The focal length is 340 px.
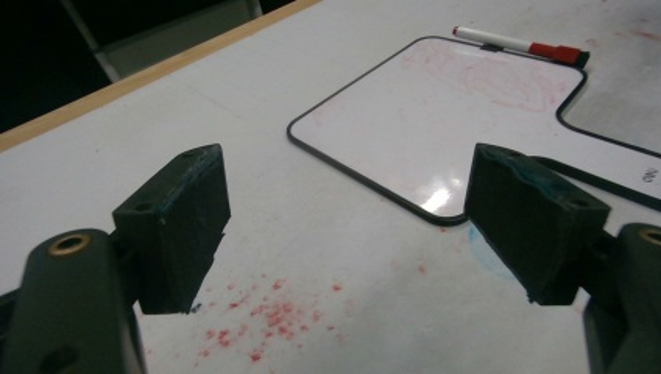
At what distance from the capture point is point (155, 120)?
319 millimetres

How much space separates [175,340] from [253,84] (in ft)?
0.823

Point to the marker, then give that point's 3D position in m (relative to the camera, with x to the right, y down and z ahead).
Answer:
(521,45), at (0.178, -0.132, 0.314)

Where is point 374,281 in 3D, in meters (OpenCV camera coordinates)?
(0.023, 0.049, 0.175)

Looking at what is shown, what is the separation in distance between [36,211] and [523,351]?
324 mm

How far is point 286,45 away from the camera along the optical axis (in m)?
0.398

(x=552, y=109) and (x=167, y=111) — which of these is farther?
(x=167, y=111)

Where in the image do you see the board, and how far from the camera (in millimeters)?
(468, 117), 252 millimeters

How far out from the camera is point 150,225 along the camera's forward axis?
0.070m

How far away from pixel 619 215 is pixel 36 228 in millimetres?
369

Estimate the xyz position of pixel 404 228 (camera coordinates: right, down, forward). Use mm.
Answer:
(42, 24, 195)

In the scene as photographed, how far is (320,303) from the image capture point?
17.1 cm

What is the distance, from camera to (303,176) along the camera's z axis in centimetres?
23.6

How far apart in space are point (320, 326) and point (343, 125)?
15.7 centimetres

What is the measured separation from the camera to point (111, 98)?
1.201 ft

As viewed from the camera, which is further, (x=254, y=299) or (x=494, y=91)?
(x=494, y=91)

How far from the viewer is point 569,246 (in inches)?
2.87

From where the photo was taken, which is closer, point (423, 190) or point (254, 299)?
point (254, 299)

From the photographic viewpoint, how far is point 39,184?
273 millimetres
